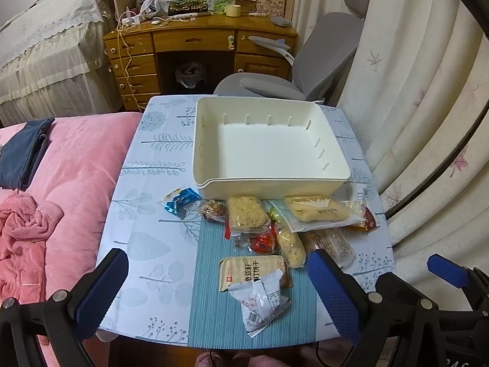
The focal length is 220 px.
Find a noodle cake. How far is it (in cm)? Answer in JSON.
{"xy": [247, 215], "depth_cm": 34.8}
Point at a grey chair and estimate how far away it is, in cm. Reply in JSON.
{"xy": [322, 58], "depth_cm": 66.2}
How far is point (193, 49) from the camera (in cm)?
107.9
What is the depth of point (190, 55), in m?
1.551
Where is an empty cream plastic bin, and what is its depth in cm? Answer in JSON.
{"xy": [343, 172], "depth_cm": 39.8}
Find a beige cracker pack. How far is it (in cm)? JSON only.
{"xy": [252, 273], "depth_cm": 35.5}
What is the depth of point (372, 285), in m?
0.336
